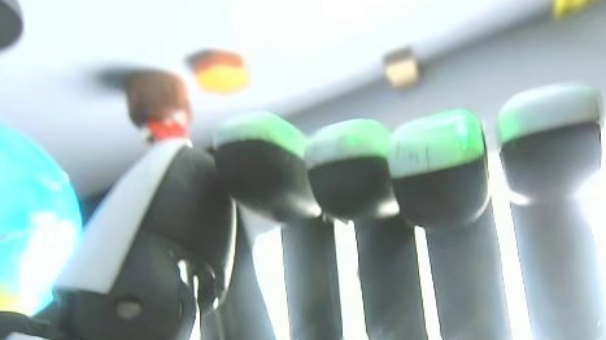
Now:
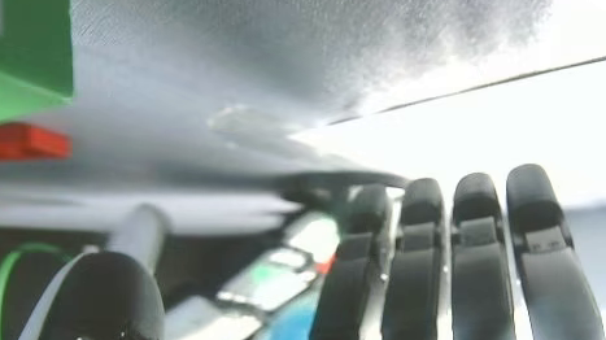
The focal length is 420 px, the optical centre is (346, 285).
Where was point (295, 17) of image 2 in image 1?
out of view
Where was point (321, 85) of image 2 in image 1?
out of view
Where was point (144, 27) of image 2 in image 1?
out of view
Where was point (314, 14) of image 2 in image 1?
out of view
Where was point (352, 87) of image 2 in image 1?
out of view
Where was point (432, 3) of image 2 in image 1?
out of view
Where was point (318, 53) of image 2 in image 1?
out of view
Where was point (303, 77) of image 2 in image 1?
out of view
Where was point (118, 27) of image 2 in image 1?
out of view
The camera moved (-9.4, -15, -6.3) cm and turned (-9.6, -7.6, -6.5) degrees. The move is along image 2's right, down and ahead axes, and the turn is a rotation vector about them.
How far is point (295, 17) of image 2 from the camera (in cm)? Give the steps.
Match in image 1: out of view, so can't triangulate
Estimated depth ≈ 10.4 cm
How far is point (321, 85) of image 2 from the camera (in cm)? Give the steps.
Match in image 1: out of view, so can't triangulate
Estimated depth ≈ 14.6 cm
